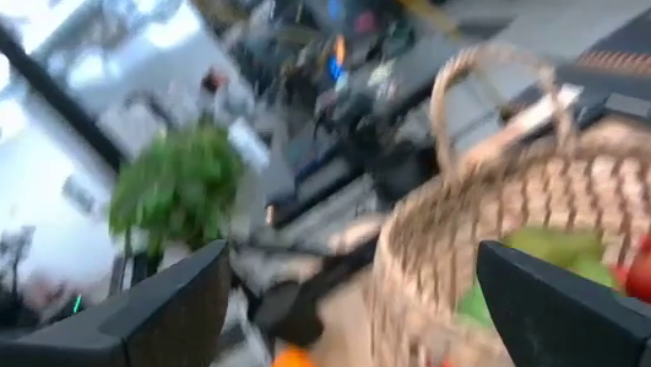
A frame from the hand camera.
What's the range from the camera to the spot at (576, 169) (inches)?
approx. 15.0in

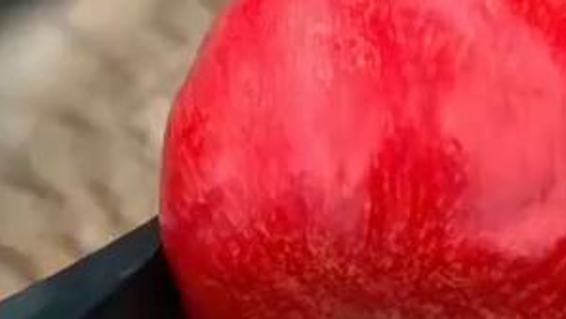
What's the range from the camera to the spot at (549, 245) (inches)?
approx. 2.7in

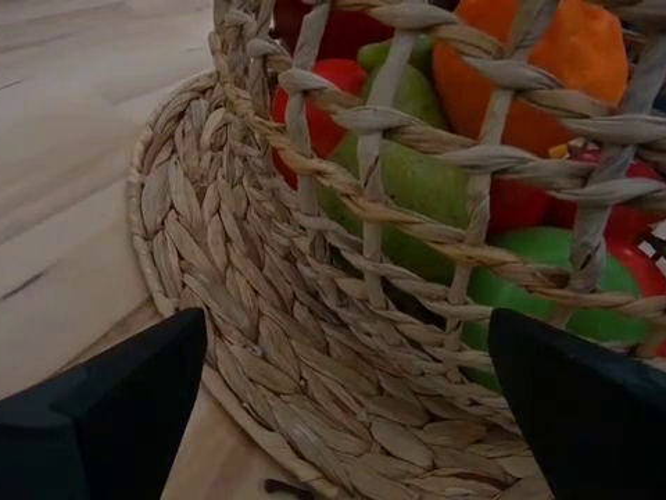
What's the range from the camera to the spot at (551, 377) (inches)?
approx. 3.4in

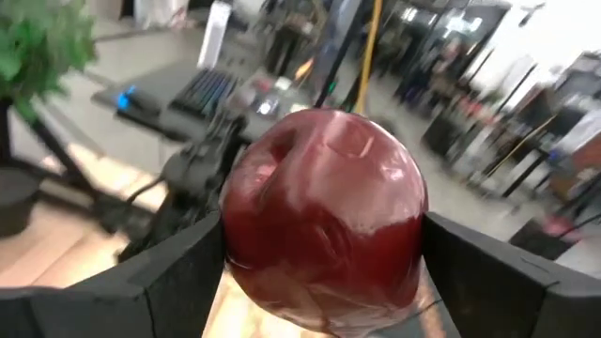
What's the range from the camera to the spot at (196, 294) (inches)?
approx. 3.1in

